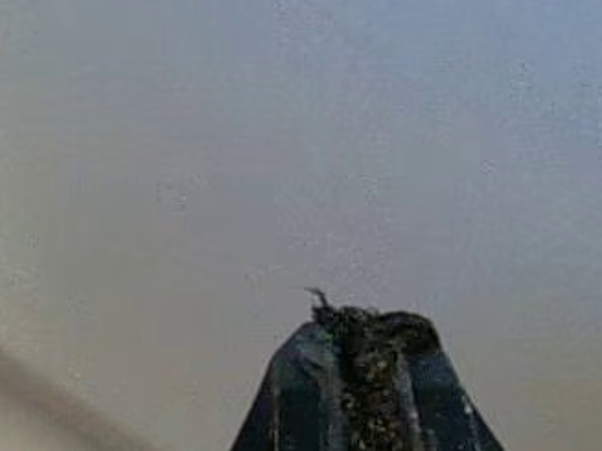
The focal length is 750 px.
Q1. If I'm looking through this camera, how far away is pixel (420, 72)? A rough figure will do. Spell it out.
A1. forty-three centimetres

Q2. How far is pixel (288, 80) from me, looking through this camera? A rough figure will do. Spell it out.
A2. forty-nine centimetres

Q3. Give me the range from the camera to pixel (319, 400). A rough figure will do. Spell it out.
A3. eight centimetres

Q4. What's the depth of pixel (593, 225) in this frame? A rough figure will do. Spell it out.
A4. forty-one centimetres

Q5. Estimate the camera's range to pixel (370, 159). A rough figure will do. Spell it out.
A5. forty-eight centimetres

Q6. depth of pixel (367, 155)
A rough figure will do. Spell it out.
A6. forty-eight centimetres

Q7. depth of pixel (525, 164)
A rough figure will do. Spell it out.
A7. forty-two centimetres

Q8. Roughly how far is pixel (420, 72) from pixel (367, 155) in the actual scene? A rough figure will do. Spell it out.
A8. seven centimetres

